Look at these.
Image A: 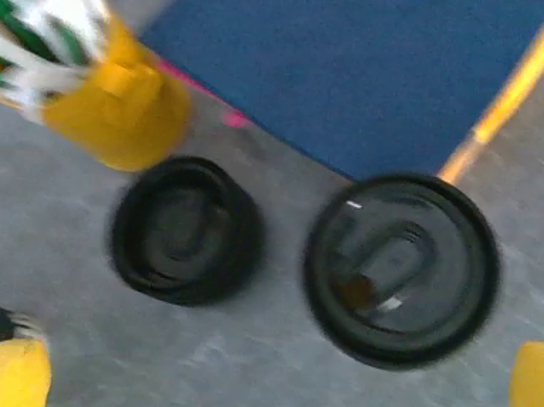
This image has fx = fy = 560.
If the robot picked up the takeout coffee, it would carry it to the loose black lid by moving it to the left in the frame.
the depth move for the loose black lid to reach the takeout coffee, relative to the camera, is closer
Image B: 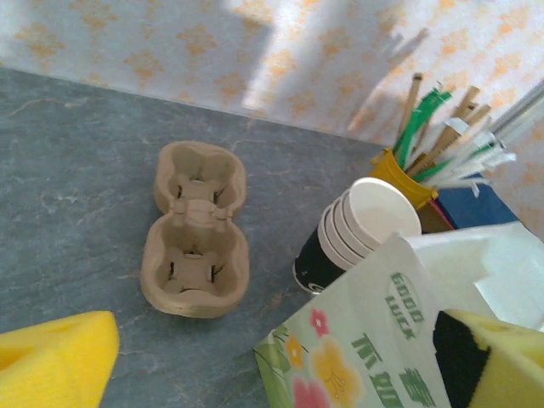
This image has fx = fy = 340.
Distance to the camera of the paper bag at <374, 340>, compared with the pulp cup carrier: closer.
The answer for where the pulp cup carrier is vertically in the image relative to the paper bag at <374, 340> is up.
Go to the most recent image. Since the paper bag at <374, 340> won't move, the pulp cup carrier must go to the right in the image to meet it.
